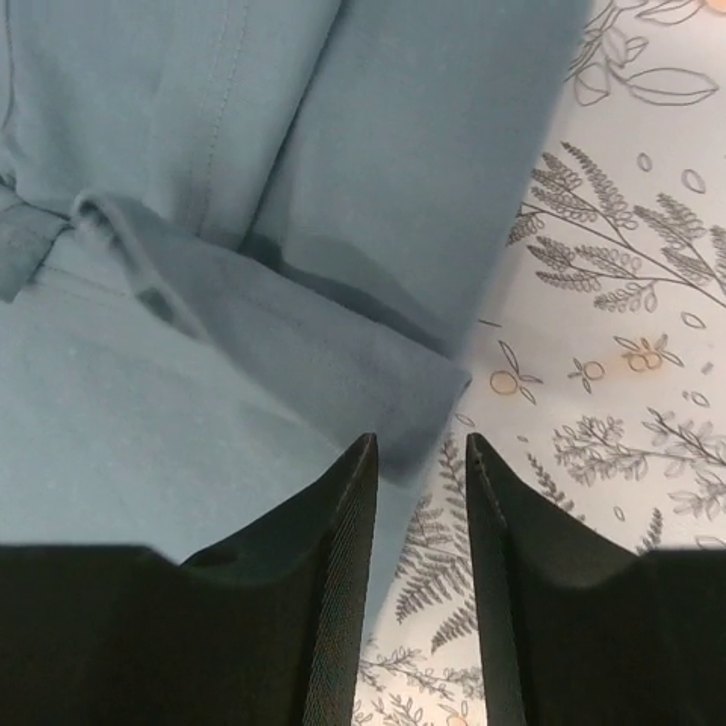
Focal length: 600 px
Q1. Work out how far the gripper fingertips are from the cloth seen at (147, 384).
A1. Roughly 4.5 inches.

